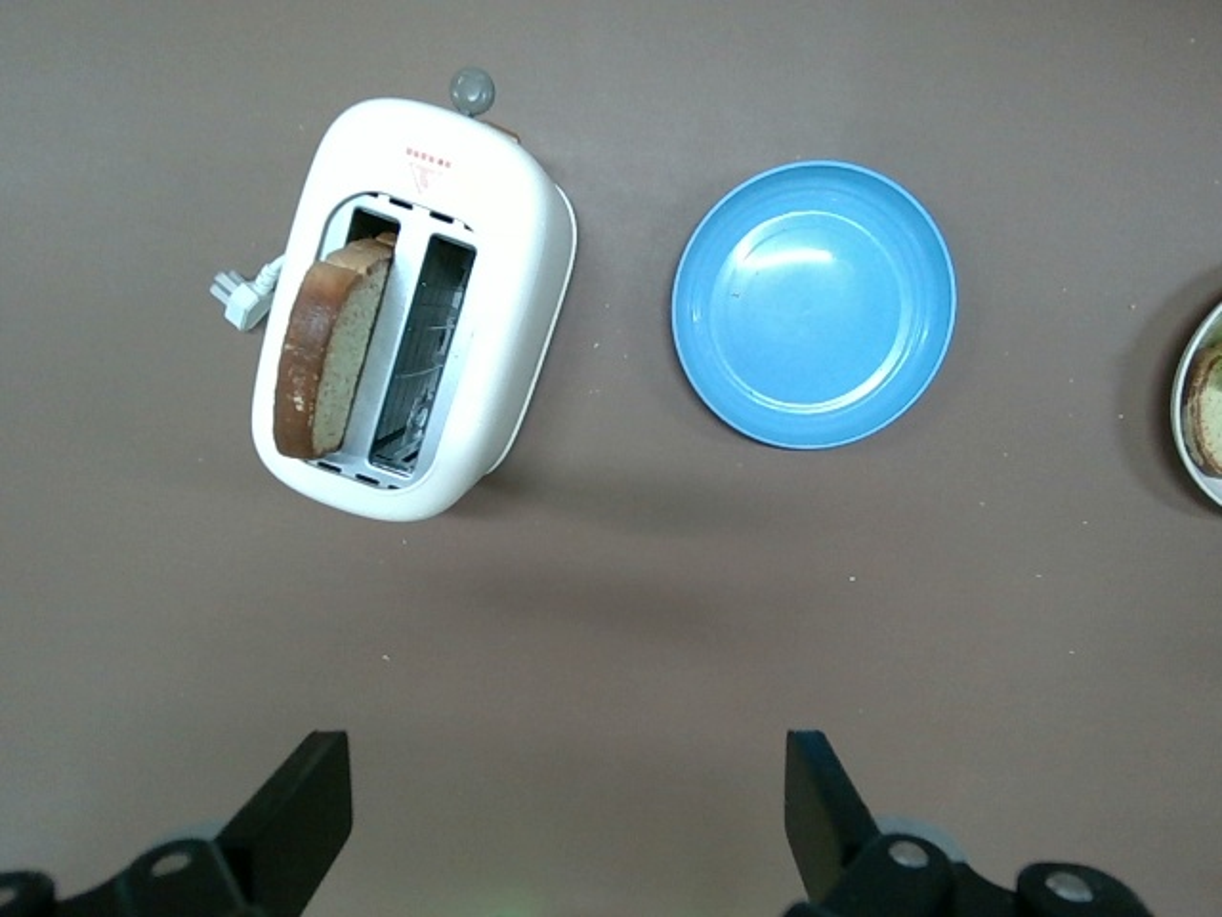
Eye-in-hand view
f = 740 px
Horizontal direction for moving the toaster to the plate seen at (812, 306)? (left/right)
Right

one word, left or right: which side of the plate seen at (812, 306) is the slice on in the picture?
Left

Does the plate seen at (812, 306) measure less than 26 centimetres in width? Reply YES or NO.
YES

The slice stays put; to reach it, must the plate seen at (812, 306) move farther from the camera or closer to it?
Closer

